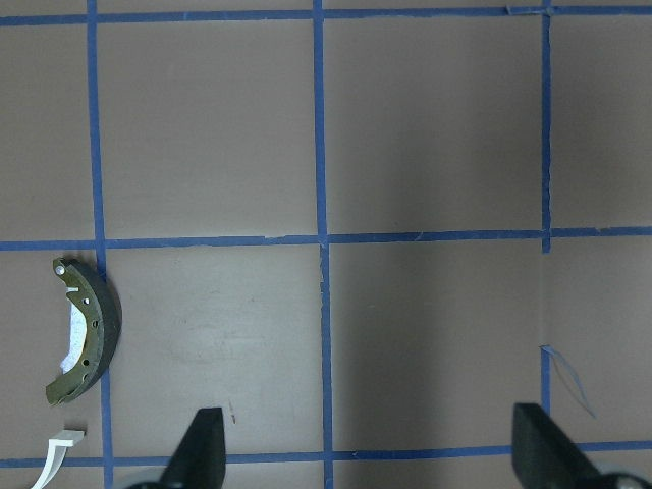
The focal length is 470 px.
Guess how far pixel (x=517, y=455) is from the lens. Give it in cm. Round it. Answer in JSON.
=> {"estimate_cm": 14}
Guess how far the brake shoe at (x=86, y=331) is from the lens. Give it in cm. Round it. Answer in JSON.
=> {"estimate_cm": 50}
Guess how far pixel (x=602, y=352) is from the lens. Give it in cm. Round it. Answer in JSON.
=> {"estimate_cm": 52}
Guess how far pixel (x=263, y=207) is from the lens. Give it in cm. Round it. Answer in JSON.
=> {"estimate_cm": 51}
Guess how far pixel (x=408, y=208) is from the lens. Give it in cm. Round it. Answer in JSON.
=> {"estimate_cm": 51}
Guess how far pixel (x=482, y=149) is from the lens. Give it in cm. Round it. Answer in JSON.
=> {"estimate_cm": 51}
